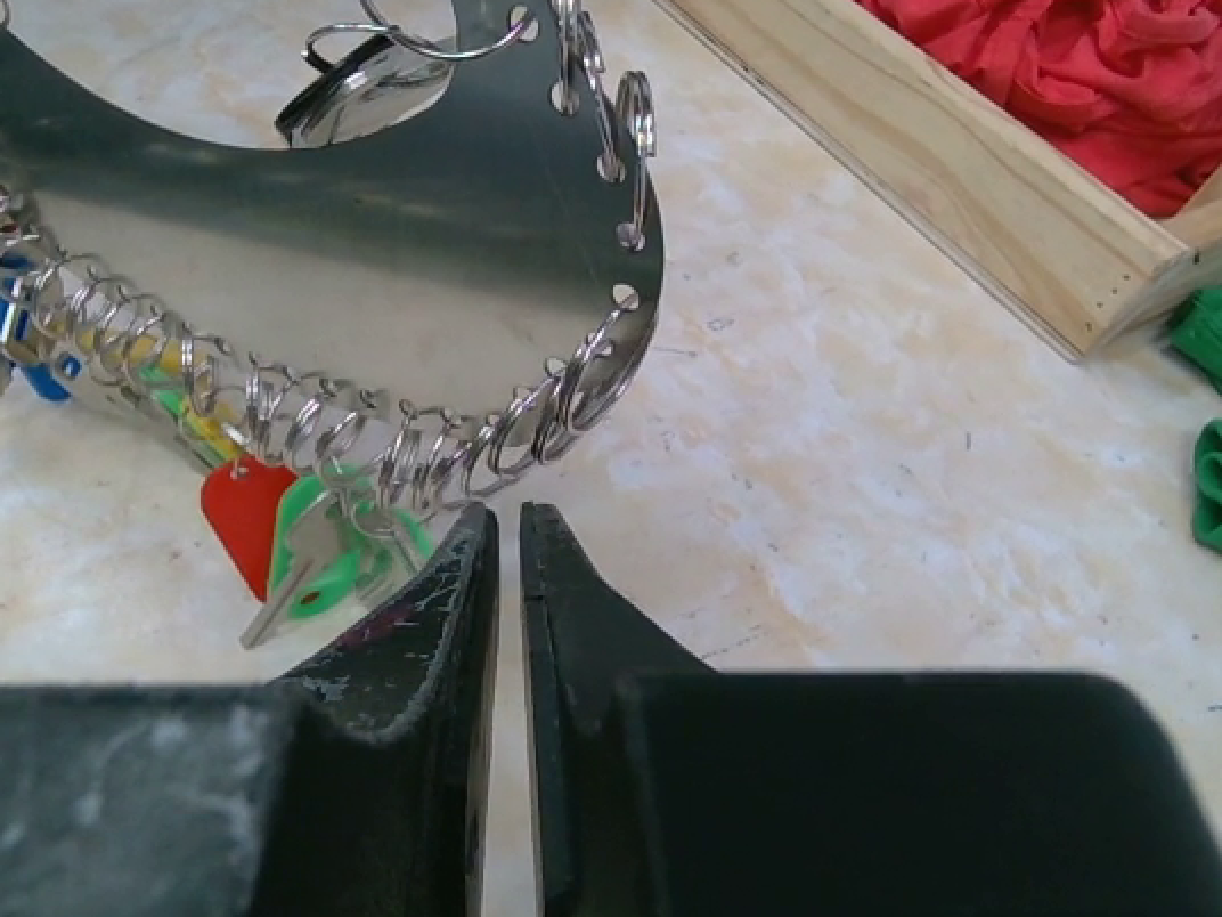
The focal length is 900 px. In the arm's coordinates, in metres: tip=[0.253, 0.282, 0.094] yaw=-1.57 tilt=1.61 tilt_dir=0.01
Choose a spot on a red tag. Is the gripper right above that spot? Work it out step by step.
Red tag: pixel (242, 498)
Where the gripper would land: (458, 725)
Offset right in the picture ≈ -0.053 m
Offset up in the picture ≈ 0.028 m
Picture right, in the arm's axes = (cos(yaw), sin(yaw)) = (cos(-1.57), sin(-1.57)) = (0.001, -1.000)
Picture up, in the arm's axes = (-sin(yaw), cos(yaw)) = (1.000, 0.001)
Move = offset right · picture right + offset up · picture up = -0.053 · (0.001, -1.000) + 0.028 · (1.000, 0.001) = (0.028, 0.053) m
Target = tip + move = (0.253, 0.282) + (0.028, 0.053) = (0.281, 0.335) m
Length of the move = √(0.028² + 0.053²) = 0.060 m
Lined up (within 0.02 m)? 0.060 ≥ 0.02, so no
